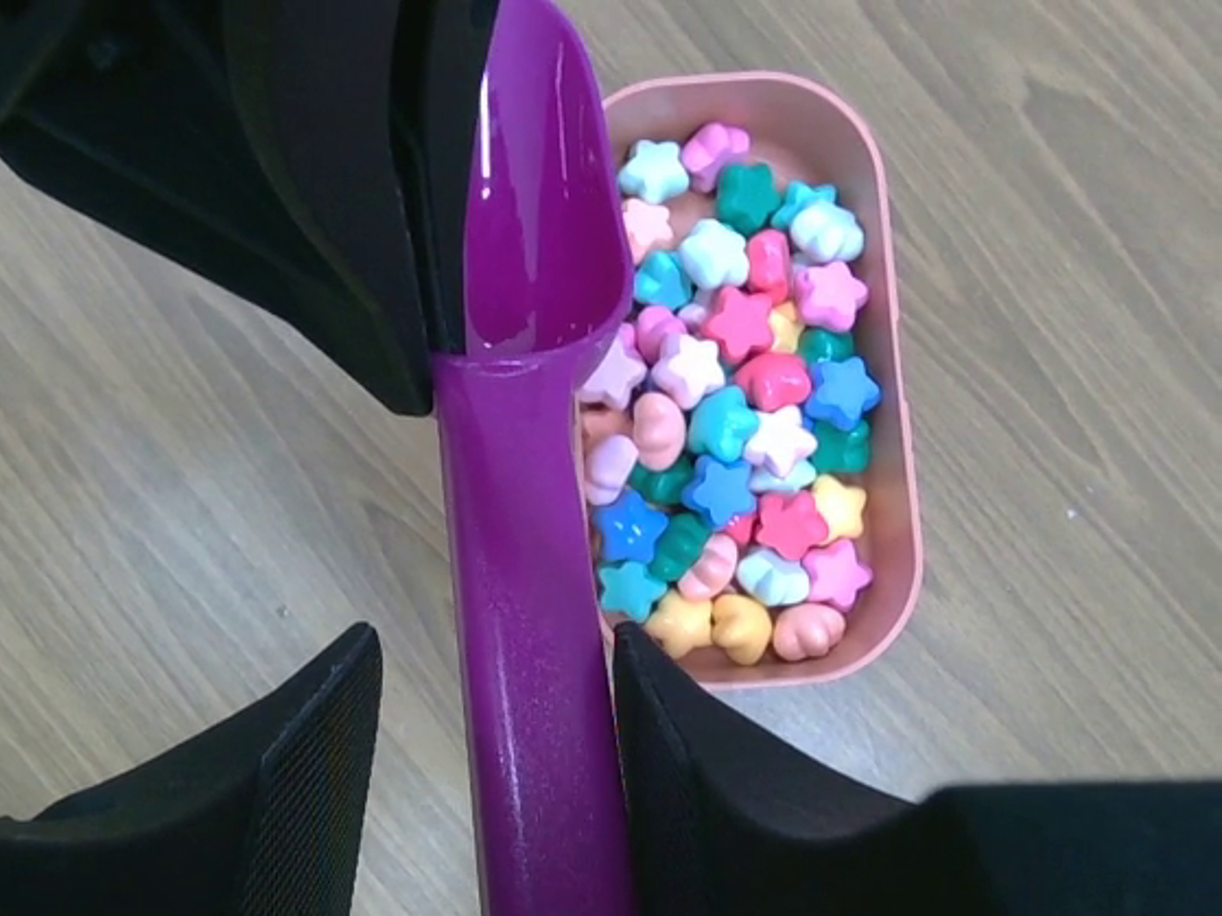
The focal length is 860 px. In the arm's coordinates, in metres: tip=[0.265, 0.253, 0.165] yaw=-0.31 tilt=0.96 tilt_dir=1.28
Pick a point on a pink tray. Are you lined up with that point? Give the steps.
Pink tray: at (801, 125)
Spot straight below the gripper: (493, 642)
Gap right in the image ~ 0.095 m
Gap up in the image ~ 0.163 m
Image right, in the arm's axes = (cos(yaw), sin(yaw)) = (cos(-0.31), sin(-0.31)) = (0.952, -0.305)
Image up, in the arm's axes = (-sin(yaw), cos(yaw)) = (0.305, 0.952)
Move = gap right * image right + gap up * image up = 0.095 * (0.952, -0.305) + 0.163 * (0.305, 0.952) = (0.140, 0.126) m
New position = tip + move = (0.265, 0.253) + (0.140, 0.126) = (0.405, 0.379) m
Length of the move = sqrt(0.140**2 + 0.126**2) = 0.188 m
Lined up (within 0.02 m)? 0.188 >= 0.02, so no
